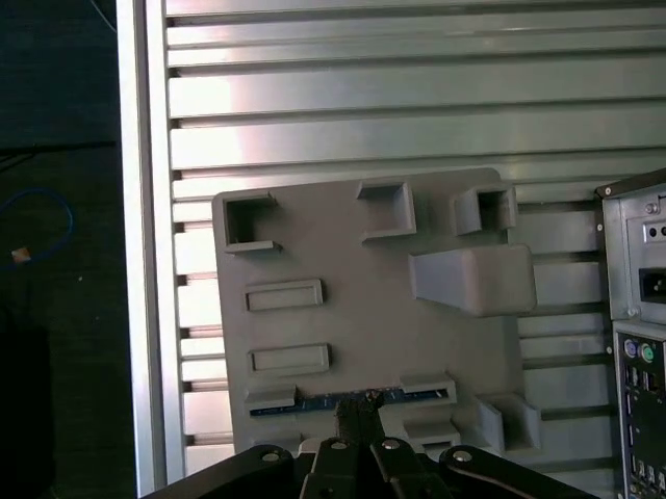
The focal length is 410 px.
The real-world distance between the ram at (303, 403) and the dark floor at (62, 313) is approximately 111.0 cm.
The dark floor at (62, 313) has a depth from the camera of 112.6 cm.
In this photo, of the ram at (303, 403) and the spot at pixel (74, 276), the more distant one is the spot at pixel (74, 276).
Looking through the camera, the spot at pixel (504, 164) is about 31.7 cm away.
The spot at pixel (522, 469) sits 10.3 cm from the camera.
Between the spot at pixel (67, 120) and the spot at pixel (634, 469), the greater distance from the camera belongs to the spot at pixel (67, 120).
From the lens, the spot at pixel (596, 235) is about 31.6 cm away.
